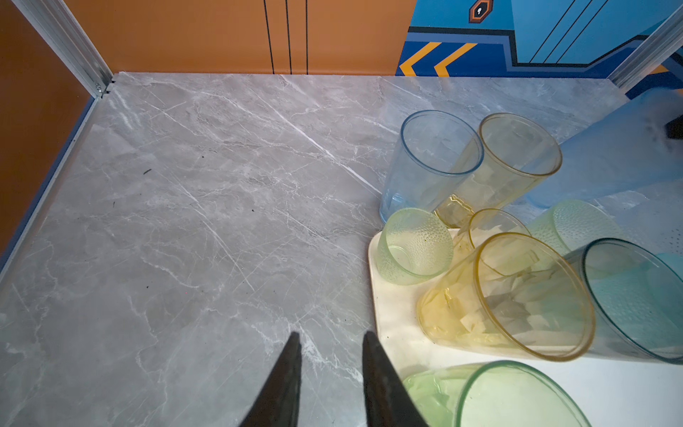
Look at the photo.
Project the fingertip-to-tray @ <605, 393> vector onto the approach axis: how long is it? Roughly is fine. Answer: 0.09m
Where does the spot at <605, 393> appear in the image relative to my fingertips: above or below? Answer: below
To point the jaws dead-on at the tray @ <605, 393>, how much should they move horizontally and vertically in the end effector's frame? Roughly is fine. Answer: right: 0.31m; down: 0.20m
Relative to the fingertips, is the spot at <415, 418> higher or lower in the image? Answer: lower
